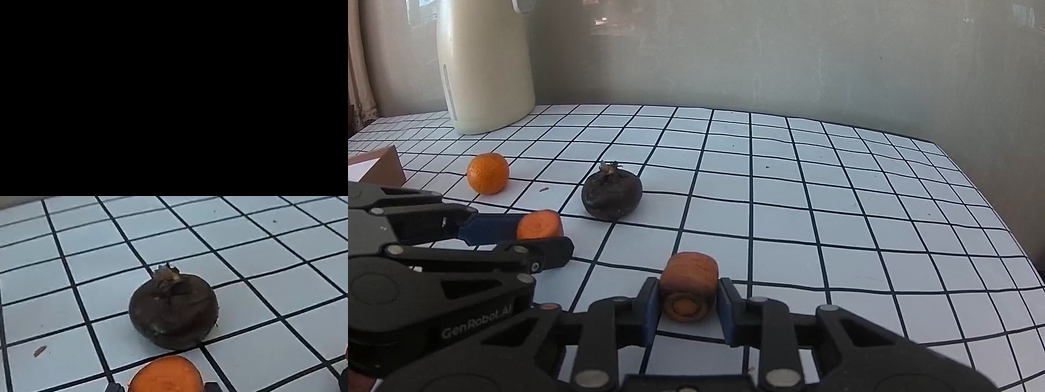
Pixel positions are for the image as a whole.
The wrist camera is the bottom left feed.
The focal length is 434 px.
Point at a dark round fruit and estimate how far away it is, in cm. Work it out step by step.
Pixel: (173, 311)
Endpoints: (141, 285), (208, 333)
Apparent size = sqrt((208 - 141)^2 + (333 - 285)^2) = 82 px
Physical size ≈ 4.0 cm
Distance = focal length * physical size / apparent size = 434 * 4.0 / 82 = 21.2 cm
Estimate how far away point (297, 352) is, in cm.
20.3
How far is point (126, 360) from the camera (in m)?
0.208
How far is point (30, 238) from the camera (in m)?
0.322
